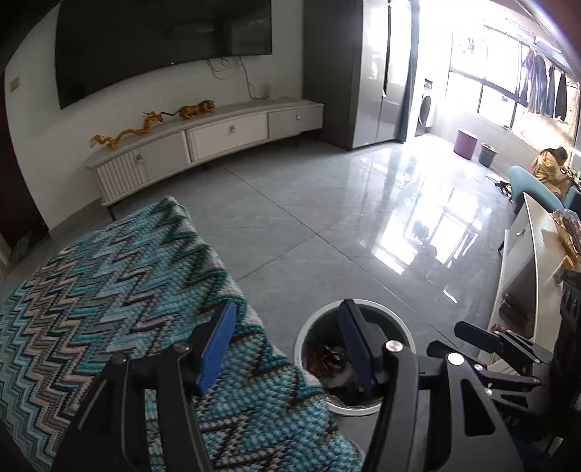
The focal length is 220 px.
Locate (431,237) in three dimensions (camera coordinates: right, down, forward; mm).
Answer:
(775, -36, 1021)

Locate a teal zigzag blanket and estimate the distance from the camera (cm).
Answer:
(119, 289), 22.4 cm

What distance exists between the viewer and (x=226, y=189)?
1284 mm

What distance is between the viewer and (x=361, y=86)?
4.409 ft

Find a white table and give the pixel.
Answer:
(536, 260)

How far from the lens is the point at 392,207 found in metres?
1.195

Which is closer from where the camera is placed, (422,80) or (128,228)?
(128,228)

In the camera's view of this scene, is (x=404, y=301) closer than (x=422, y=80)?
Yes

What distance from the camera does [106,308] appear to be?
0.202 m

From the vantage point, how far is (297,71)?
5.198 feet

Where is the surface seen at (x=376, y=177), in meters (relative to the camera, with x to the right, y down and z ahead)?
(0.625, -0.472, 1.446)

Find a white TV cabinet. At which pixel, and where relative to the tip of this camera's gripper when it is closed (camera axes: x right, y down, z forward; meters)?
(217, 137), offset (-0.459, -0.733, 1.156)

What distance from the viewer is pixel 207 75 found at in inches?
46.41

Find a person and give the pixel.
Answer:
(552,164)

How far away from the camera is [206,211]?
1.131 m

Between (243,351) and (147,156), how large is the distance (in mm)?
1309

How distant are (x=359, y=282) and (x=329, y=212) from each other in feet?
1.447

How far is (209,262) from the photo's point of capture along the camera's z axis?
0.817 ft

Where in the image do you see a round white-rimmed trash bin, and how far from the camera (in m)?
[392,322], 0.430 m

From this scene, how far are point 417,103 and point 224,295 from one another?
2.875 metres

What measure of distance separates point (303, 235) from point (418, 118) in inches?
102.92

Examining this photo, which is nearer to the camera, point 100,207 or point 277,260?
point 277,260
